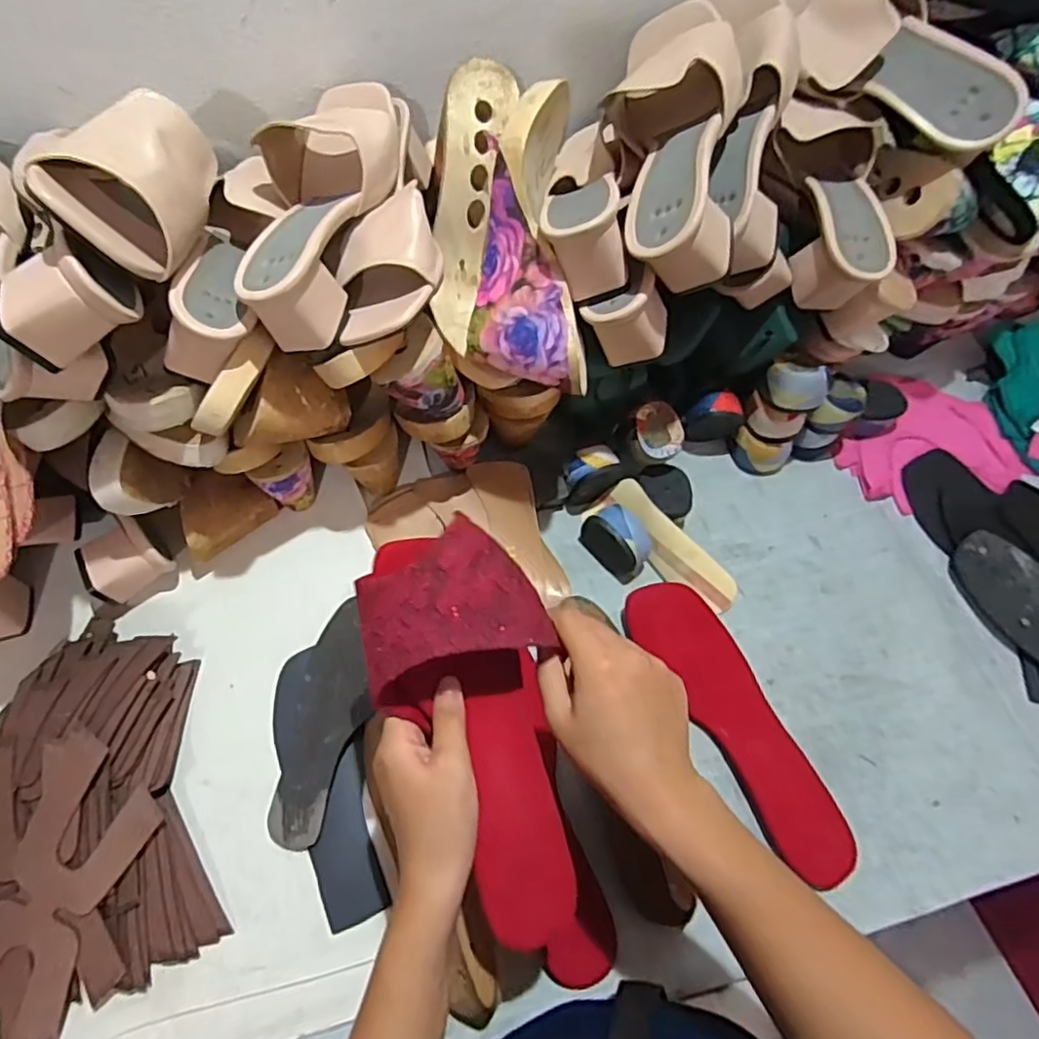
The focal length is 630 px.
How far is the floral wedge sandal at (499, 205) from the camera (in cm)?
49.8
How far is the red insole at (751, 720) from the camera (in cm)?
51.8
